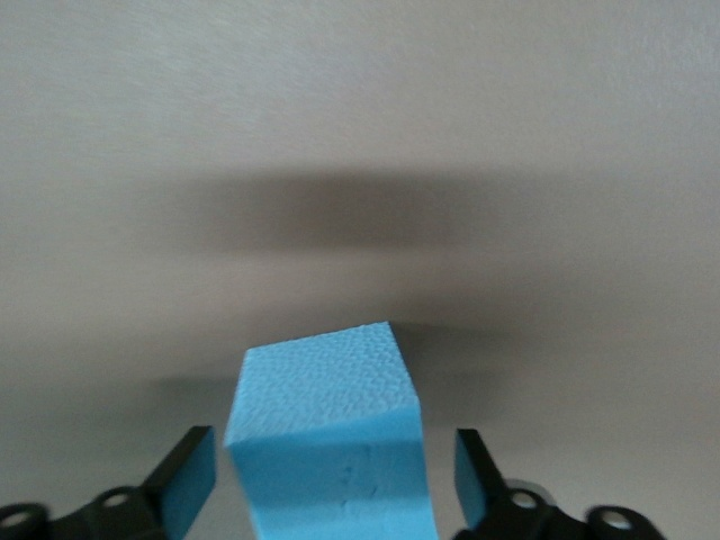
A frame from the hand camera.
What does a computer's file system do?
It organizes how files are stored, named and found on a storage device.
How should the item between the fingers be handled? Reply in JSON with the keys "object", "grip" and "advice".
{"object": "blue block", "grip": "gentle", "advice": "Center it between the fingers and close slowly on its opposite sides, since it looks like soft foam that could dent."}
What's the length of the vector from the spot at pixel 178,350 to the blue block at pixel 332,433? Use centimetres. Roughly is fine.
8
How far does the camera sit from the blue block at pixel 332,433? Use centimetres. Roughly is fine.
13
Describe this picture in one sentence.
A light blue, foam-like block sits between two black gripper fingers with blue pads, against a plain greyish surface with soft shadows.
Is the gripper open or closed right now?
The gripper is open.
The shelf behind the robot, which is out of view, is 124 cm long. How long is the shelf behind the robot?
124 cm
